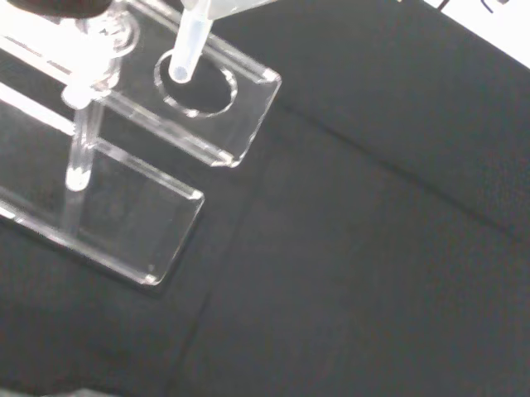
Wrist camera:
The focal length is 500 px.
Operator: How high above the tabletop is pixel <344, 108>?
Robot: around 0.0 cm
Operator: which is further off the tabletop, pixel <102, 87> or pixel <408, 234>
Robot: pixel <102, 87>
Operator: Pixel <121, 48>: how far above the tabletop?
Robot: around 19.0 cm
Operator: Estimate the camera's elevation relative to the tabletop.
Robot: around 40.4 cm
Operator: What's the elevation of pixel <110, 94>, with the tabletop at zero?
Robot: around 18.0 cm
